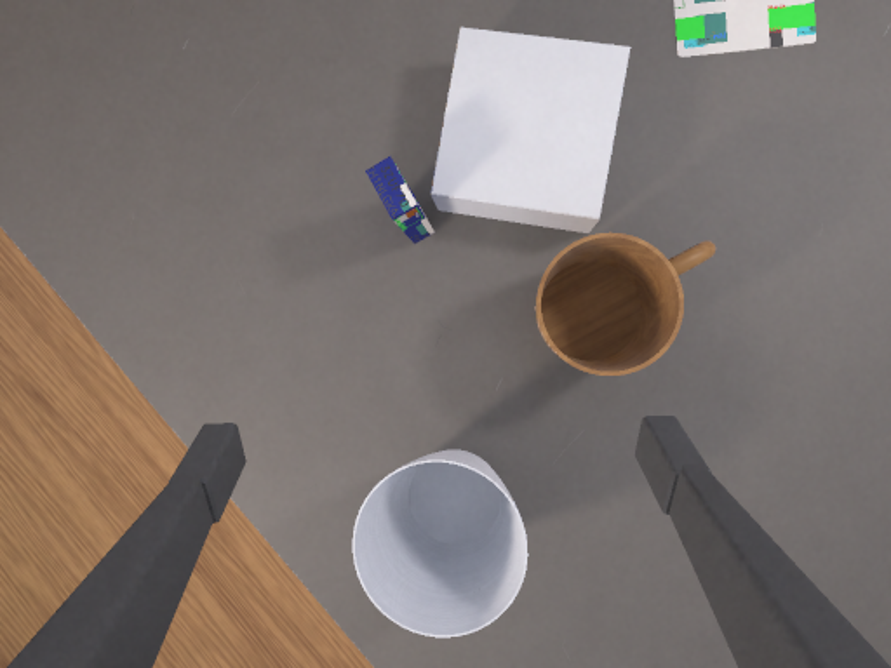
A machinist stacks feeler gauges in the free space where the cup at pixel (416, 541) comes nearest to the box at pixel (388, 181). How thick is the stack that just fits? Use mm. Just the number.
131
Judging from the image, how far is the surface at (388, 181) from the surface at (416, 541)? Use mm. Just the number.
226
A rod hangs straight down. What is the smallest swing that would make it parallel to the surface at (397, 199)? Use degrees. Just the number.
90
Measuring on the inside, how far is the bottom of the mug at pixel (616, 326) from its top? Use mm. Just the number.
65
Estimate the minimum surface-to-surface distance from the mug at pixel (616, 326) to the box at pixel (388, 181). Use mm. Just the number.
79
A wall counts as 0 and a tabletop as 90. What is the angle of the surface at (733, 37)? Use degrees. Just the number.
90
